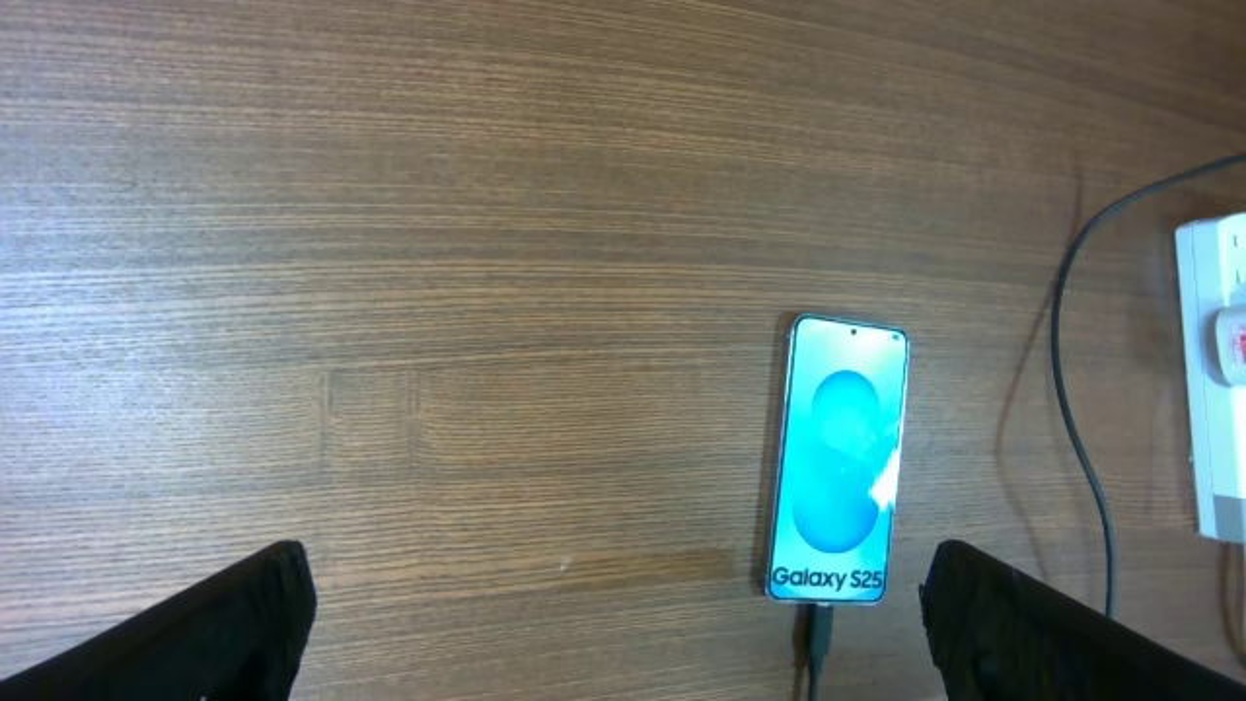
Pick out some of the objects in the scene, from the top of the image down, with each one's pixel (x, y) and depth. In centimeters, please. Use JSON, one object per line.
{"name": "blue screen smartphone", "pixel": [840, 452], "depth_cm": 32.8}
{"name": "black cable", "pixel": [820, 627], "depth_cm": 32.7}

